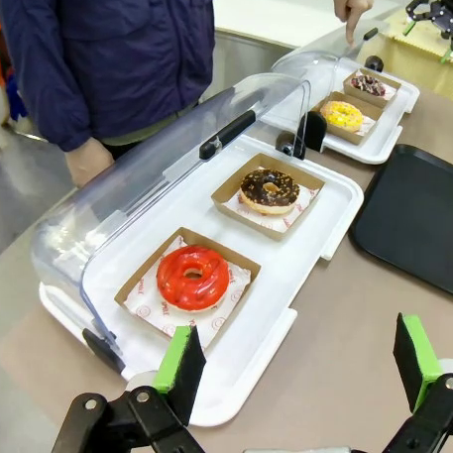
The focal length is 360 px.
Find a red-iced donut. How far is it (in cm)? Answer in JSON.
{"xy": [192, 275], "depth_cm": 44.5}
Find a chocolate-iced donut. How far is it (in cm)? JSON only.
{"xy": [269, 190], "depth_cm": 56.1}
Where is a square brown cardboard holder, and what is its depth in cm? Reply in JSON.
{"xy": [265, 161], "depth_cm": 62.2}
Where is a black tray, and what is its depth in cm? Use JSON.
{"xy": [425, 220], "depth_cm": 59.9}
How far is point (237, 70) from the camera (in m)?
1.335
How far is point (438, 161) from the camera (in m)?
0.719
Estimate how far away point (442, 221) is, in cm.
60.3
